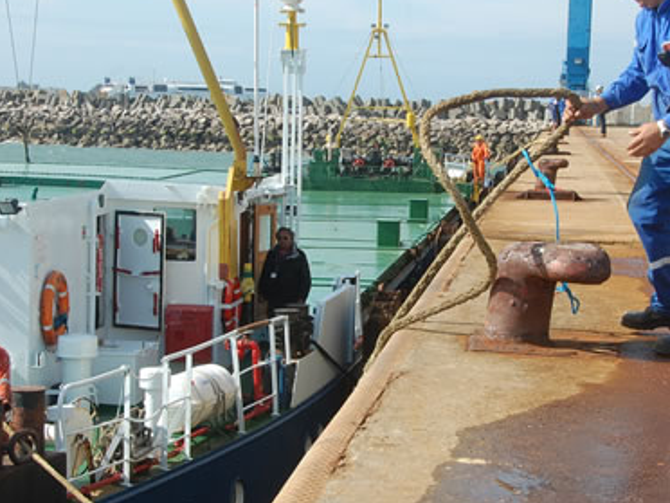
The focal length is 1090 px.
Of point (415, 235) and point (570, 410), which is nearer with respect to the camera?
point (570, 410)

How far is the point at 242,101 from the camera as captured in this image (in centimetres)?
7260

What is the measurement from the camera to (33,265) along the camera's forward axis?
7986 mm

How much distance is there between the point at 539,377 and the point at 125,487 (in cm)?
306

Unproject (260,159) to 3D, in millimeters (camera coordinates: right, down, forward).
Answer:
(-754, -927, 11003)

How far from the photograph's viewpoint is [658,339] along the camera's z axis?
5.21m

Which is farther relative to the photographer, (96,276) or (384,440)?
(96,276)

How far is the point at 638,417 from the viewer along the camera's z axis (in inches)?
164

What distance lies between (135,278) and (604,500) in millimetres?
6755

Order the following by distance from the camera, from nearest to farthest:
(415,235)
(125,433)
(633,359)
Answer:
(633,359) → (125,433) → (415,235)

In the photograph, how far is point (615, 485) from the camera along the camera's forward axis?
11.3ft

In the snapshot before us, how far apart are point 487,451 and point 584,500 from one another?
1.67 ft

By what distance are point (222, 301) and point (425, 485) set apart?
6510 mm

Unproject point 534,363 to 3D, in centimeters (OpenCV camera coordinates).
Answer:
(92, 51, 502)

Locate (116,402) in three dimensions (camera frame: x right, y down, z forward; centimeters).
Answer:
(-173, 120, 868)

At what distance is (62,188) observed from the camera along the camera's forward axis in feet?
32.3

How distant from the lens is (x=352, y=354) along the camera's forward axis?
37.0ft

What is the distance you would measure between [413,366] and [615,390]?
0.90 metres

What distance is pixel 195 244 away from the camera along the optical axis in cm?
977

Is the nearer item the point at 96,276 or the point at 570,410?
the point at 570,410

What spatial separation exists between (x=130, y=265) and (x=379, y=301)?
15.0ft

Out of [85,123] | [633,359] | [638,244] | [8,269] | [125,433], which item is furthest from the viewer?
[85,123]

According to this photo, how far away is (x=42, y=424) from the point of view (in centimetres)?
538
